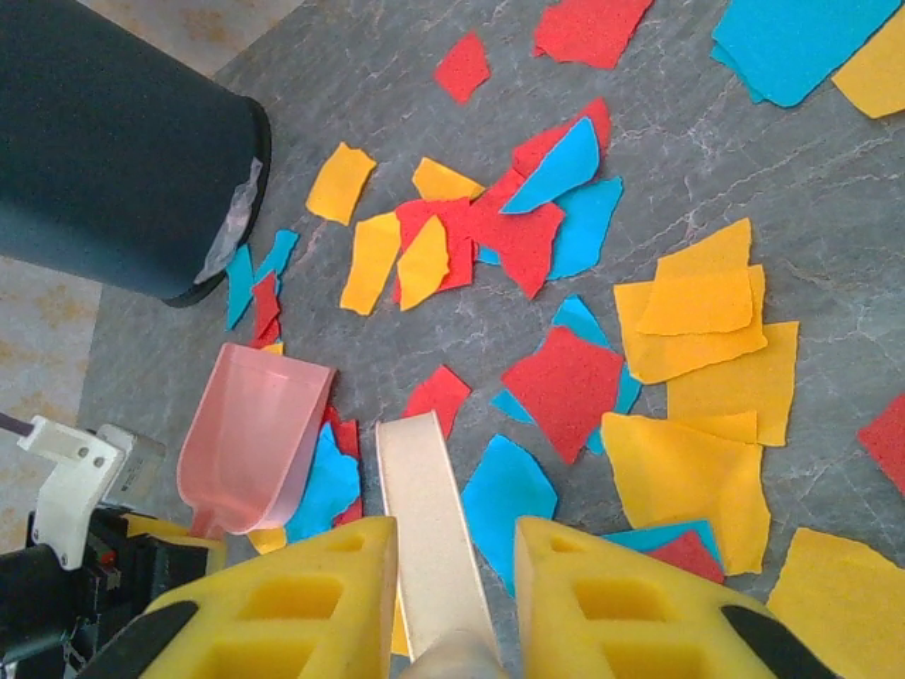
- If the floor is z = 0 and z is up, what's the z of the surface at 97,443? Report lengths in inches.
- 5.0 inches
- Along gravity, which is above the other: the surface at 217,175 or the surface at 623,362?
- The surface at 217,175
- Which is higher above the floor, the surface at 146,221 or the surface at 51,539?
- The surface at 51,539
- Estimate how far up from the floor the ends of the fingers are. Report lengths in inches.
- 6.8 inches
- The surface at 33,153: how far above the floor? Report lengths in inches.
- 6.6 inches
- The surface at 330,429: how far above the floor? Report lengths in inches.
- 0.0 inches
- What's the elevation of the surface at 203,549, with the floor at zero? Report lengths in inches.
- 1.9 inches
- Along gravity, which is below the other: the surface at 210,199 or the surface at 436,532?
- The surface at 210,199
